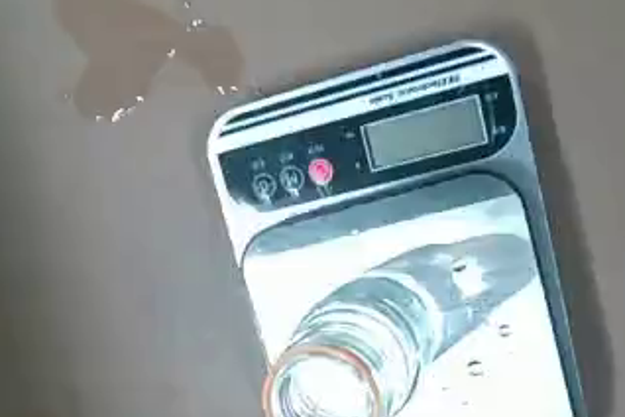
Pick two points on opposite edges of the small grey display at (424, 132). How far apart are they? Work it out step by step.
Physical size ≈ 5.3 cm
Endpoints: (366, 148), (482, 118)
Size in pixels = sqrt((482 - 366)^2 + (148 - 118)^2) = 120 px
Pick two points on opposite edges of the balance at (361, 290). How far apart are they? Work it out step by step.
Physical size ≈ 13.9 cm
Endpoints: (255, 314), (550, 248)
Size in pixels = sqrt((550 - 255)^2 + (314 - 248)^2) = 302 px
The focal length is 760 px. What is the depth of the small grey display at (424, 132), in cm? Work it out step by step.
Depth = focal length * physical size / size in pixels = 760 * 5.3 / 120 = 33.6 cm
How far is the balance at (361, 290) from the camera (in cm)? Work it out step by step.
Depth = focal length * physical size / size in pixels = 760 * 13.9 / 302 = 35.0 cm
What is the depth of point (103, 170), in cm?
40.4
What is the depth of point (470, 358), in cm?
34.8
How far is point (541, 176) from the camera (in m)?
0.352
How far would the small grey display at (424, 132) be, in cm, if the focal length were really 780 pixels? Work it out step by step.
Depth = focal length * physical size / size in pixels = 780 * 5.3 / 120 = 34.5 cm
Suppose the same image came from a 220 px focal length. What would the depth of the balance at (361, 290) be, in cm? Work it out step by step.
Depth = focal length * physical size / size in pixels = 220 * 13.9 / 302 = 10.1 cm
